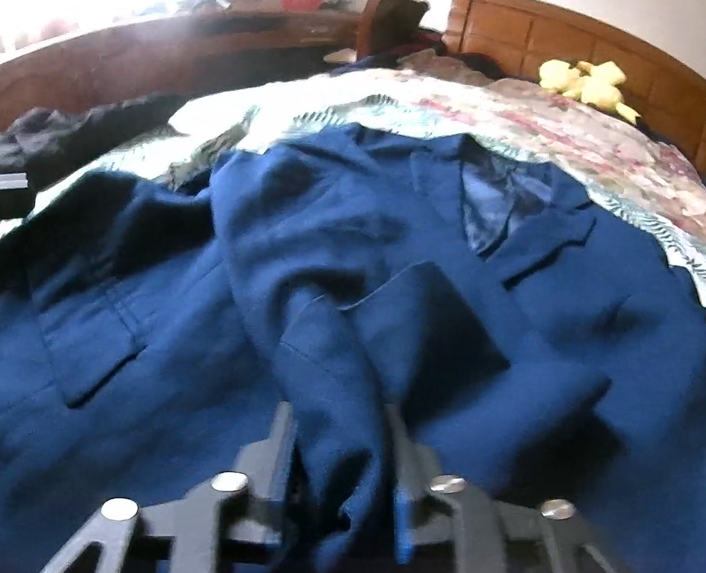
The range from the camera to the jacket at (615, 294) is 22 cm.
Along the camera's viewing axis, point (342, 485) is 9 cm out.
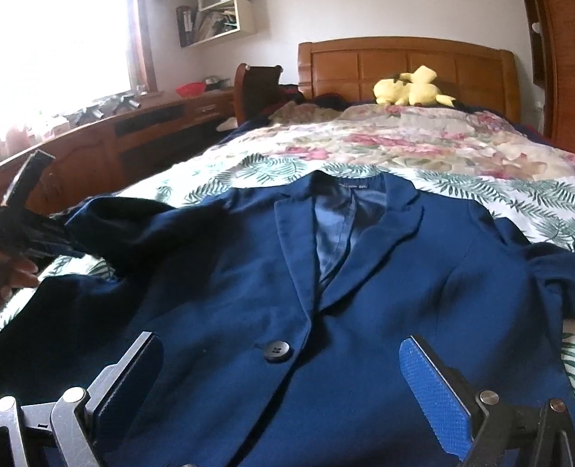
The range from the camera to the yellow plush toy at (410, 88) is 137 cm.
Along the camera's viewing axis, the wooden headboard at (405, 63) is 144 cm out.
